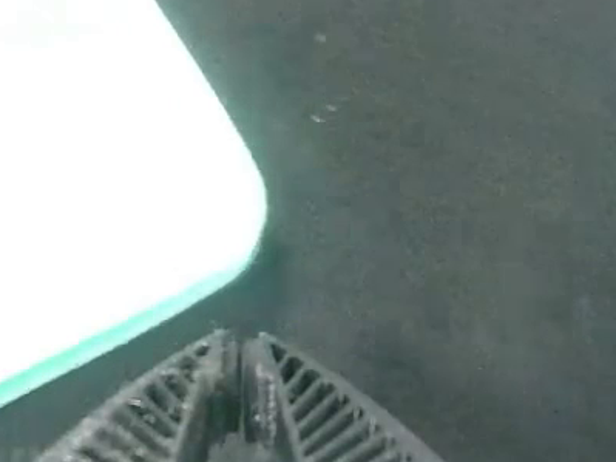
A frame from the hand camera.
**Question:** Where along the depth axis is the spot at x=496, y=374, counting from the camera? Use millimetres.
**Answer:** Estimated at 191 mm.

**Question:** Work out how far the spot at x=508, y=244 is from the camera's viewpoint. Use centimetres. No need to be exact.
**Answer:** About 21 cm.

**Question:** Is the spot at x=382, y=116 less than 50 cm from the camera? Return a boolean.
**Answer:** true

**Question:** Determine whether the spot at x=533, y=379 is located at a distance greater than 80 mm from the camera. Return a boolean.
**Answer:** true

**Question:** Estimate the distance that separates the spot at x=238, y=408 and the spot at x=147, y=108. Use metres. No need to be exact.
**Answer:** About 0.12 m.

